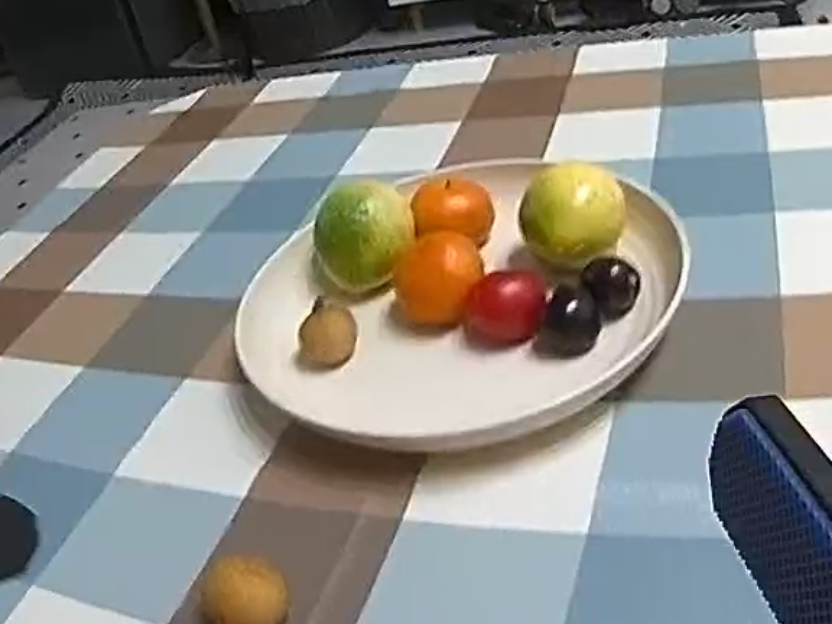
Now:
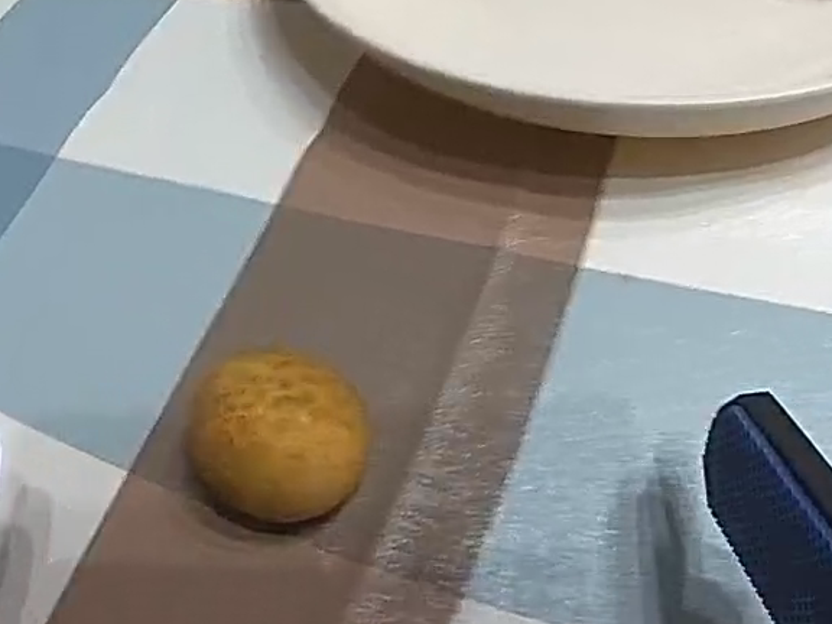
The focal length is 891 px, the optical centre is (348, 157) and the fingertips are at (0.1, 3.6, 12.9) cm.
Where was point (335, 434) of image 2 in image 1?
[272, 589]
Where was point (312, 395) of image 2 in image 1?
[260, 570]
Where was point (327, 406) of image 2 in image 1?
[267, 576]
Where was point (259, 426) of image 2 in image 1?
[234, 582]
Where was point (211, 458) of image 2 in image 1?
[211, 604]
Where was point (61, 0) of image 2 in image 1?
[105, 379]
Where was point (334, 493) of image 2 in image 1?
[272, 620]
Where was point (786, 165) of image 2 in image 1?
[522, 458]
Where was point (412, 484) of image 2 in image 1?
[312, 621]
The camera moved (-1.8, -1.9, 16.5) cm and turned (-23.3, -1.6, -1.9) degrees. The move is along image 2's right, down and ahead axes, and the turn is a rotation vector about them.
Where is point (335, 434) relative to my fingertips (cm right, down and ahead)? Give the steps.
Same point in image 1: (272, 589)
Lens distortion: too large to triangulate
Depth by eye ≈ 13.6 cm
Right of the camera ≈ -0.2 cm
Down from the camera ≈ 4.4 cm
Offset = (right, down, depth) - fingertips = (-0.2, 4.4, 13.6) - (0.1, 3.6, 12.9) = (-0.3, 0.8, 0.7) cm
If I closed now, would that point be between the fingertips? yes
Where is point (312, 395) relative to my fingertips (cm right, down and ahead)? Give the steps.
Same point in image 1: (260, 570)
Lens distortion: too large to triangulate
Depth by eye ≈ 13.7 cm
Right of the camera = (x - centre x) * depth / focal length = (312 - 348) * 13.7 / 891 = -0.6 cm
Down from the camera = (y - centre y) * depth / focal length = (395 - 157) * 13.7 / 891 = 3.7 cm
Offset = (right, down, depth) - fingertips = (-0.6, 3.7, 13.7) - (0.1, 3.6, 12.9) = (-0.7, 0.1, 0.8) cm
If I closed now, would that point be between the fingertips? maybe
